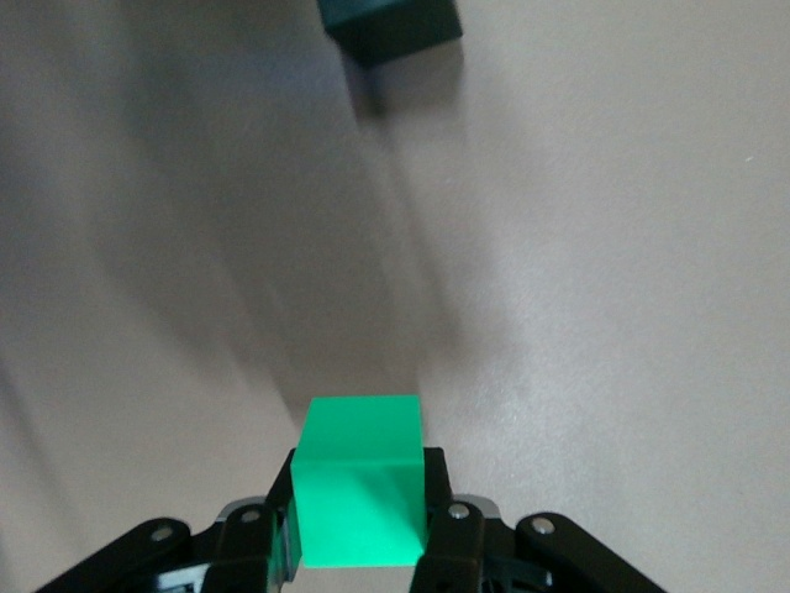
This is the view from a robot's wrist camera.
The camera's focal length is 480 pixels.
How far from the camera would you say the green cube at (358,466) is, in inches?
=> 4.9
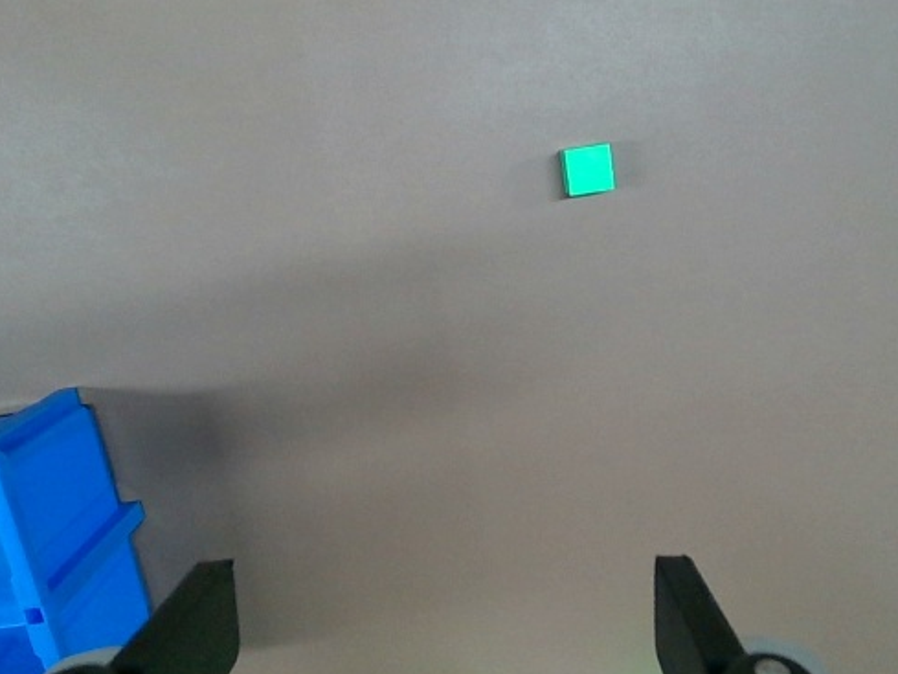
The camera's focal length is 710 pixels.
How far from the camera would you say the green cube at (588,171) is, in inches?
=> 21.6
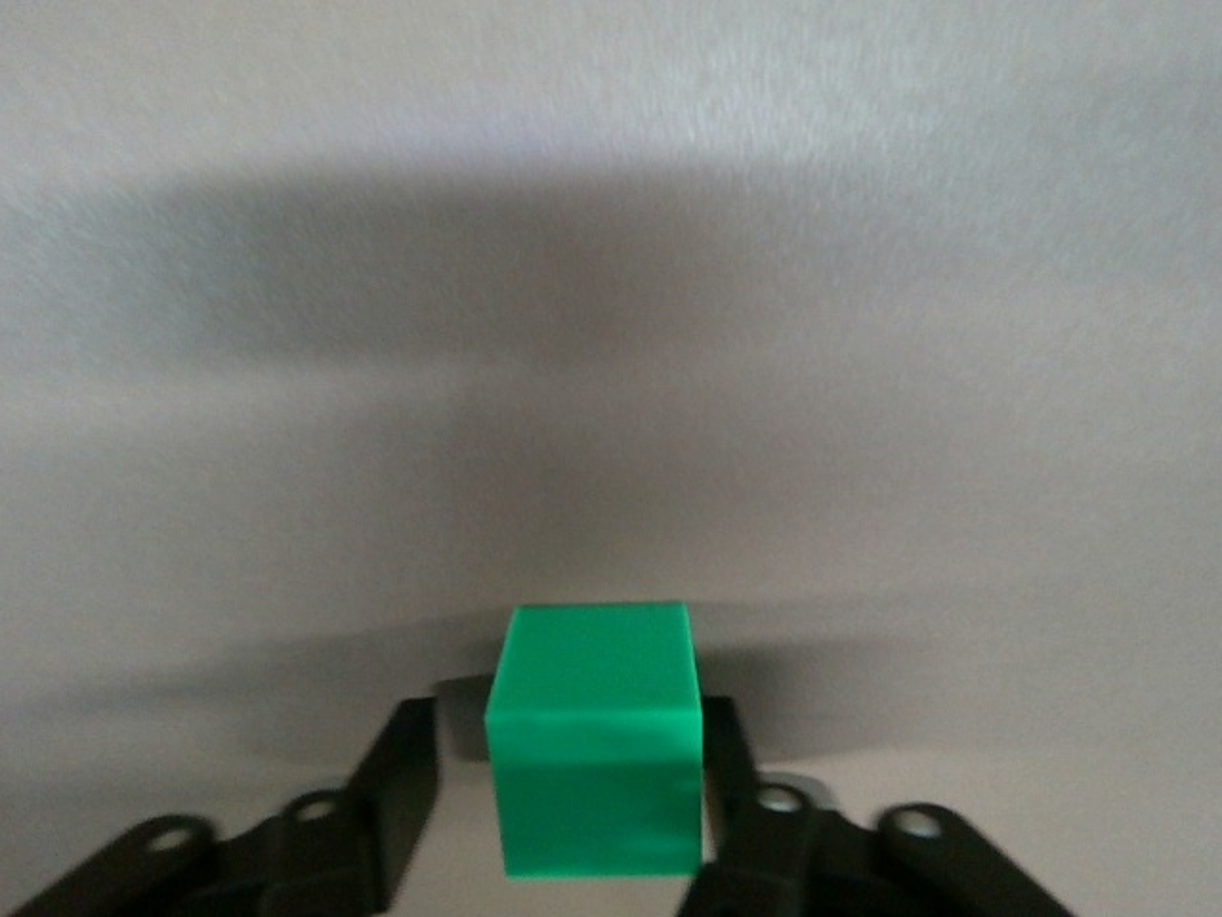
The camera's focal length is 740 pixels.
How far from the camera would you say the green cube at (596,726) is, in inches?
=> 4.6
